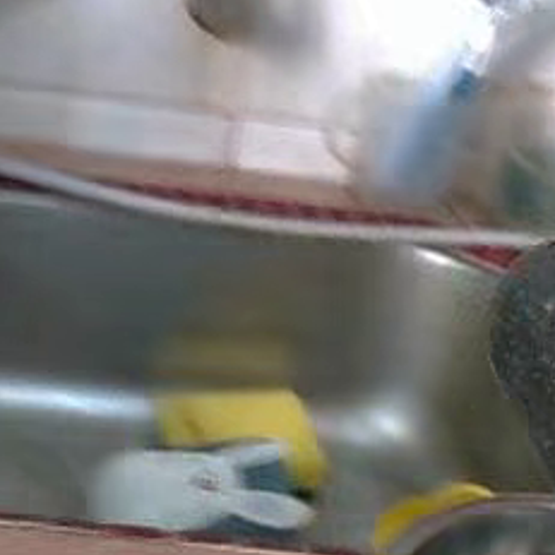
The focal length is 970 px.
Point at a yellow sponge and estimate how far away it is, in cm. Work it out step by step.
Position in the image: (195, 416)
Opposite edges: (163, 397), (319, 447)
Apparent size = sqrt((319 - 163)^2 + (447 - 397)^2) = 164 px
Actual size: about 10.2 cm
Depth = focal length * actual size / apparent size = 970 * 10.2 / 164 = 60.3 cm
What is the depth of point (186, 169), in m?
0.66
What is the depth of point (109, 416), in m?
0.62
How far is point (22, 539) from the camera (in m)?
0.28
